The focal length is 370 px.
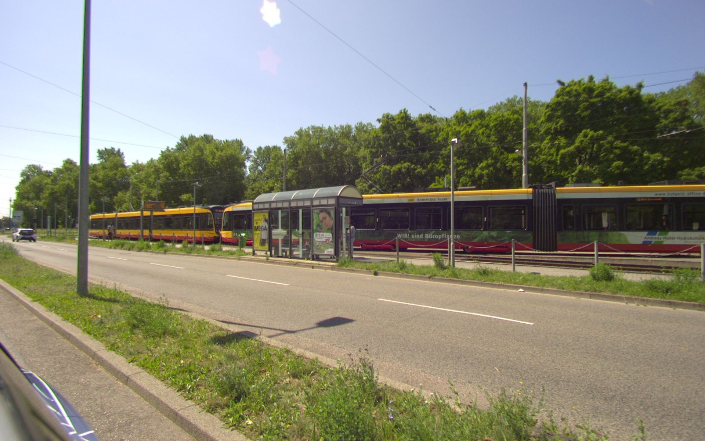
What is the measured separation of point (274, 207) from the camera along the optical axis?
16.7 metres

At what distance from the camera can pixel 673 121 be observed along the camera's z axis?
32890 millimetres

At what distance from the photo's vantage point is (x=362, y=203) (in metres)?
15.4

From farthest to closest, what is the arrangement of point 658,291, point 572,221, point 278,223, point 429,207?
point 429,207 > point 572,221 > point 278,223 > point 658,291

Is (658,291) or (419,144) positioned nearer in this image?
(658,291)

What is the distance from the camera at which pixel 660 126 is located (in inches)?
1299

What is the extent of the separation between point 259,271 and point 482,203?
12.0 metres

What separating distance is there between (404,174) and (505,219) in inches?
939

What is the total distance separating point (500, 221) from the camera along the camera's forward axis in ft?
61.2

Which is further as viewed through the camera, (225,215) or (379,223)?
(225,215)

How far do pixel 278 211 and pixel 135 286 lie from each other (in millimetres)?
7605

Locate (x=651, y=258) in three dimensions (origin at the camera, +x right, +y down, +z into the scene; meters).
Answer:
(12.90, 1.59, 15.50)

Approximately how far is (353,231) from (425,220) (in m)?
8.46

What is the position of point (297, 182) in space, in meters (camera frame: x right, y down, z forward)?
(-10.26, -7.53, 76.81)

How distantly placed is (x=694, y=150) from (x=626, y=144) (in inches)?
238

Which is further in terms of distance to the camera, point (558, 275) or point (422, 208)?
point (422, 208)

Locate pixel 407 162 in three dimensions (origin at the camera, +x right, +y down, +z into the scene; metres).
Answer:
(7.05, -6.45, 43.07)

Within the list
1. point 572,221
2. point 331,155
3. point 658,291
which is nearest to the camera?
point 658,291

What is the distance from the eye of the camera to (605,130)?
34.1 meters

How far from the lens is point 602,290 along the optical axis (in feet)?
27.1

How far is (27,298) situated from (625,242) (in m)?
21.5

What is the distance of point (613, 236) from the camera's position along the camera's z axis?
56.1 feet

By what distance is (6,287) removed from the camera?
8.50 metres
